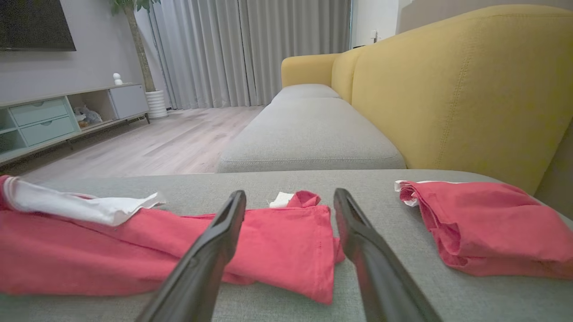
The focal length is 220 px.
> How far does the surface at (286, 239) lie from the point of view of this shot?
22.0 cm
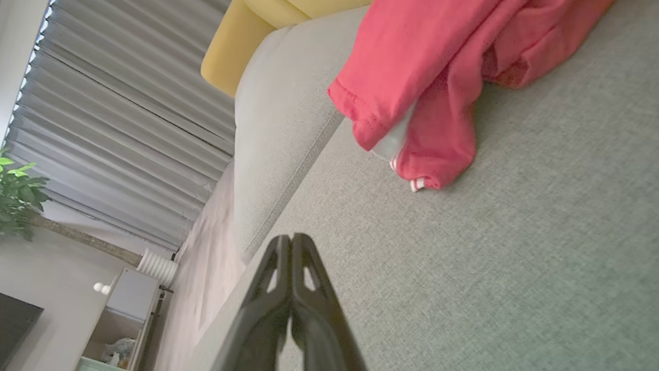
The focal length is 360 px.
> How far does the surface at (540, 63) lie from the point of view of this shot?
18.9 cm
